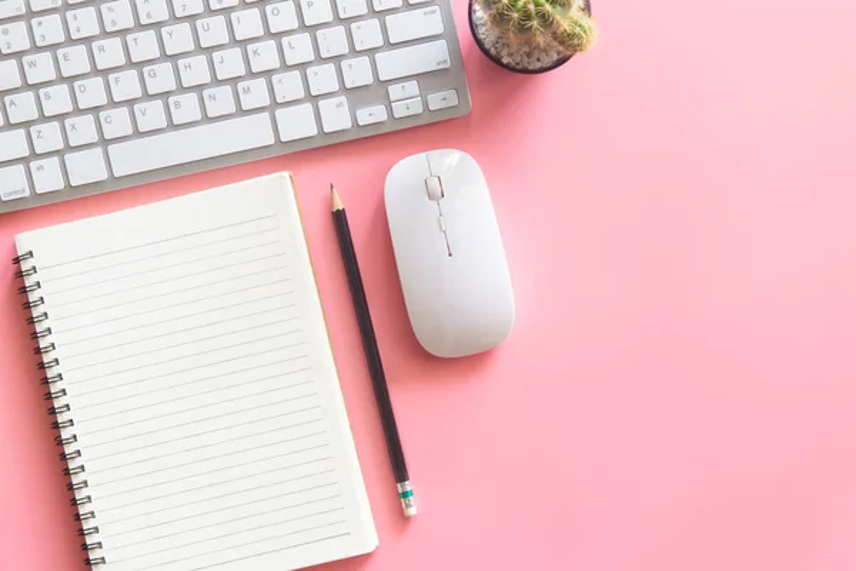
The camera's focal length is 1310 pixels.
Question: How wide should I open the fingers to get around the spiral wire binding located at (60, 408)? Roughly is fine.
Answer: 0.01 m.

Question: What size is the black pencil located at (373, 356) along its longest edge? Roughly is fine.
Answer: 0.19 m.

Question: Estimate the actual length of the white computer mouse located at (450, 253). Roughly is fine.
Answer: 0.11 m.

